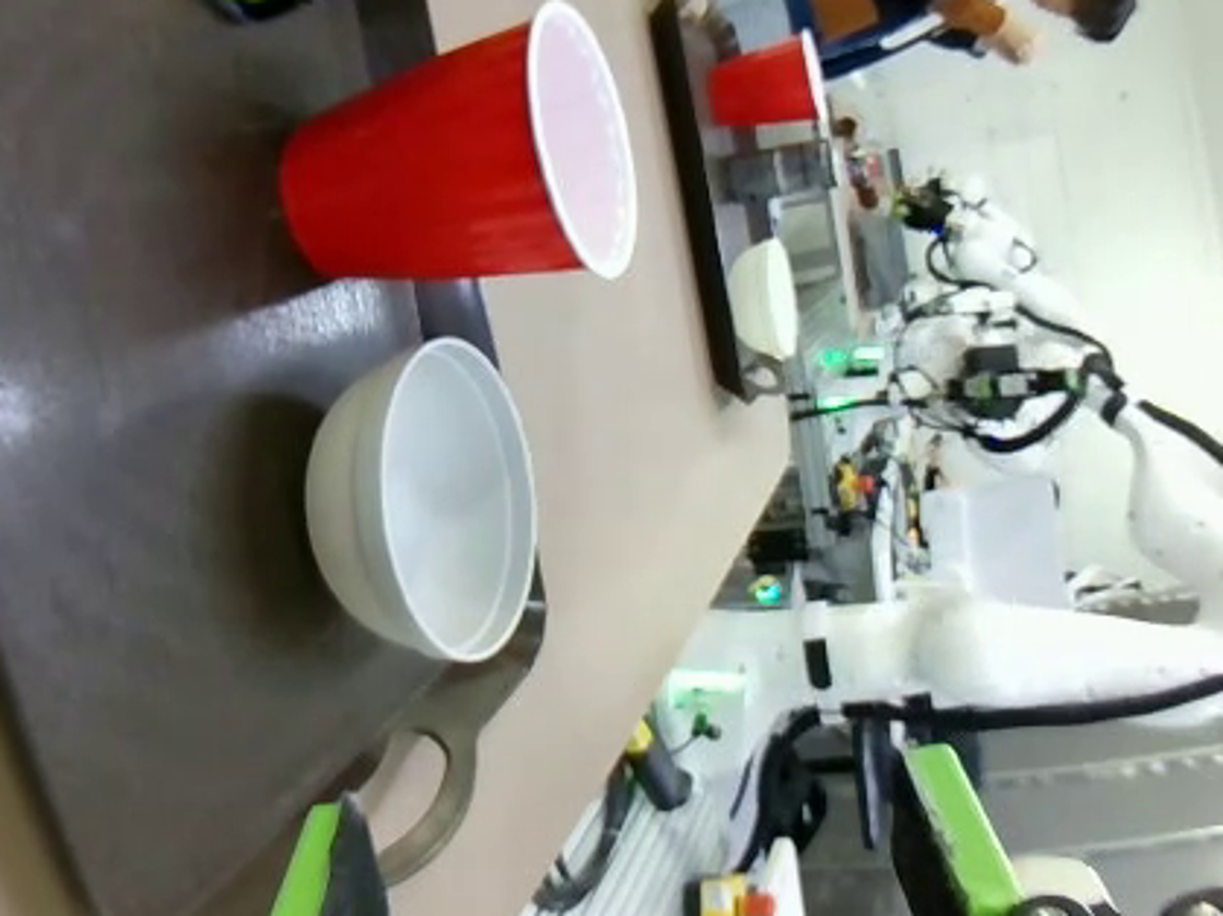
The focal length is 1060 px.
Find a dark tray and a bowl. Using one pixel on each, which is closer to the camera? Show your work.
Dark tray: at (129, 345), depth ≈ 28.5 cm
Bowl: at (763, 307), depth ≈ 98.2 cm
Comparison: 28.5 < 98.2
Answer: dark tray
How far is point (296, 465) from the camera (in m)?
0.356
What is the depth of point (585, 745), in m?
0.579
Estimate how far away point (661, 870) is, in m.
1.096
